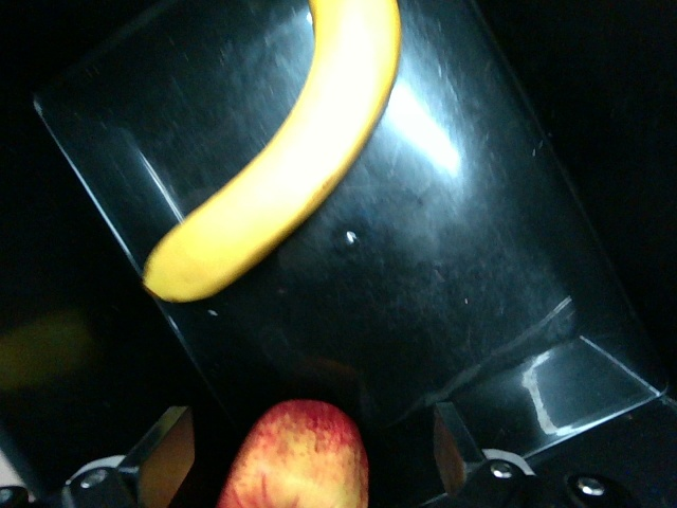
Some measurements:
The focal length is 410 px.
how far ahead of the gripper tips is the banana located at (236, 228) along its axis
[centimetres]
=> 2.6 centimetres
Say how far the tool tip is from the red-yellow apple located at (302, 457). [centimetres]
=> 3.1 centimetres
hmm, the banana located at (236, 228)... left of my hand or right?
=> Left
Would you say the end effector should go up or down, in its camera view, to point directly at the banana located at (236, 228)?
=> Up
